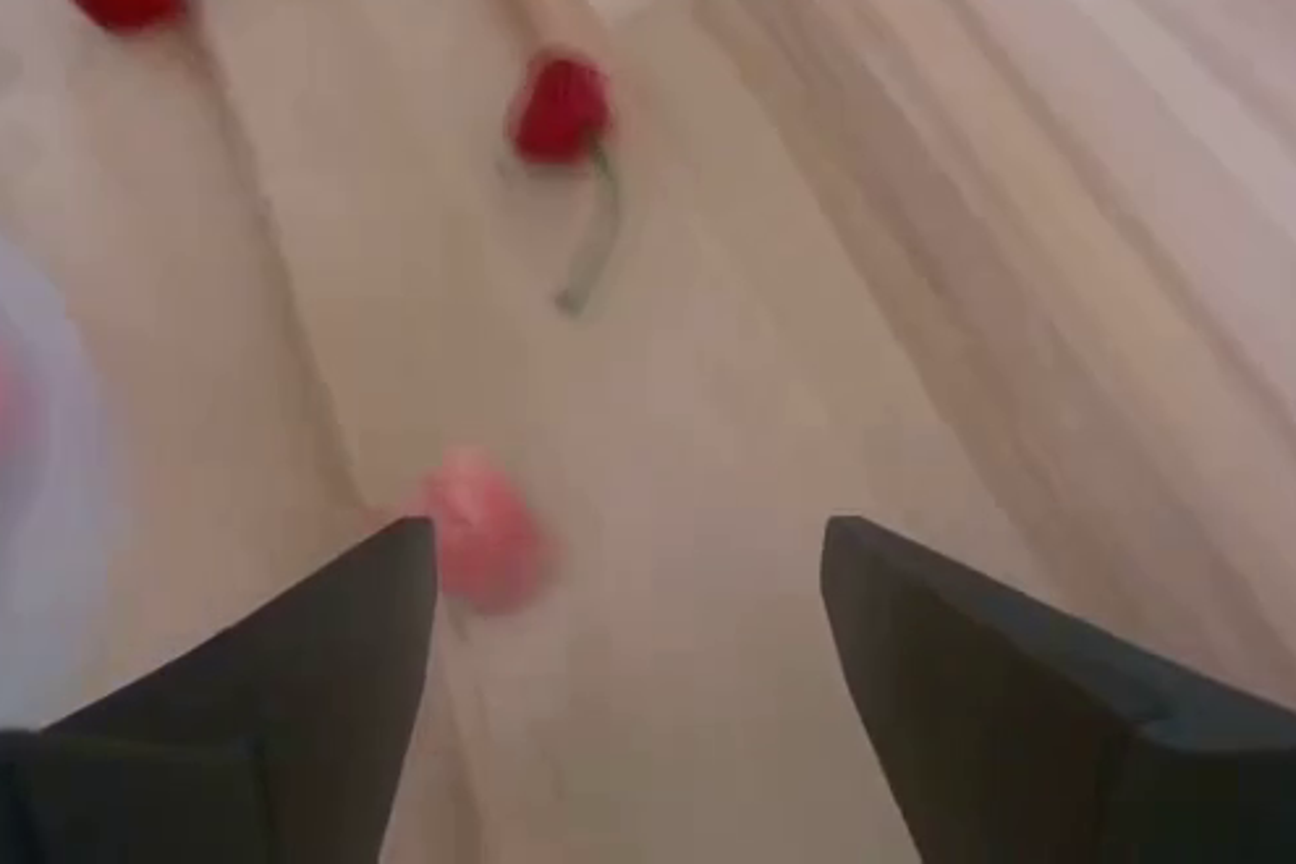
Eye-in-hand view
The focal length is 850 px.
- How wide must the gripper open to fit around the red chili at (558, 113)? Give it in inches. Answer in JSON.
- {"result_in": 0.8}
